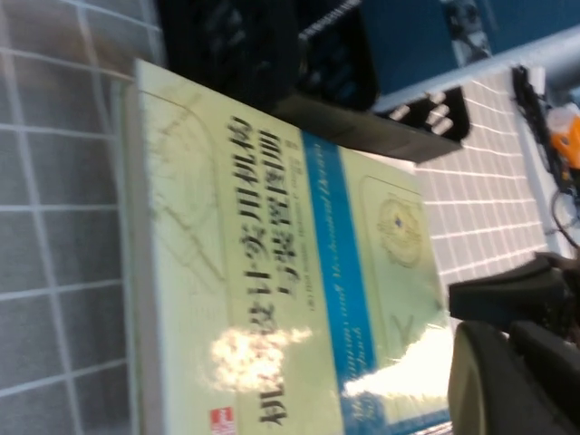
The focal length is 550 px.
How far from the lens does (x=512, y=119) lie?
3.675 ft

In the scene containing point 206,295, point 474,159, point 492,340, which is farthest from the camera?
point 474,159

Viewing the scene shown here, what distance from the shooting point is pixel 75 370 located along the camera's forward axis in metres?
0.265

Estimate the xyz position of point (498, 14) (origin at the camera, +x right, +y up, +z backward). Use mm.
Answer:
(125, 124, -325)

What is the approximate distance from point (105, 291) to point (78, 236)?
0.032 meters

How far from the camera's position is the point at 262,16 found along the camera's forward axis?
0.322 meters

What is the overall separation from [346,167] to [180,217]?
167mm

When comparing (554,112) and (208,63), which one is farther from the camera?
(554,112)

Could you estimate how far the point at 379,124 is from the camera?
38.3 cm

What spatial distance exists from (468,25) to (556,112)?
1.089 metres

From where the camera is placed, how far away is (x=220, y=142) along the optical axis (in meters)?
0.295

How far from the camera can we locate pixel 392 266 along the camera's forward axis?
402 millimetres

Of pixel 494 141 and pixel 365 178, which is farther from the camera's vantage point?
pixel 494 141

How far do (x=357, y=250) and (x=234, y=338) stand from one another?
0.136m

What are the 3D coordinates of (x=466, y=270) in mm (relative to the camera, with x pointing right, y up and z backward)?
(225, -57, -688)

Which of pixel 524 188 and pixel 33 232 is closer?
pixel 33 232

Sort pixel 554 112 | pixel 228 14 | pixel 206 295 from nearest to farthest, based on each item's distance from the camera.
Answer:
pixel 206 295, pixel 228 14, pixel 554 112

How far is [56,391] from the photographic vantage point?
0.255m

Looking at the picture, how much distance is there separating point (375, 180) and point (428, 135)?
0.187 feet

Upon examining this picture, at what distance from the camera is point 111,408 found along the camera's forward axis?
0.273m

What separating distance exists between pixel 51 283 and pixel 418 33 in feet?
0.876

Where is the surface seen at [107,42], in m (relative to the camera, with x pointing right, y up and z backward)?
(-0.113, 0.116, -0.349)

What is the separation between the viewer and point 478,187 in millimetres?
823
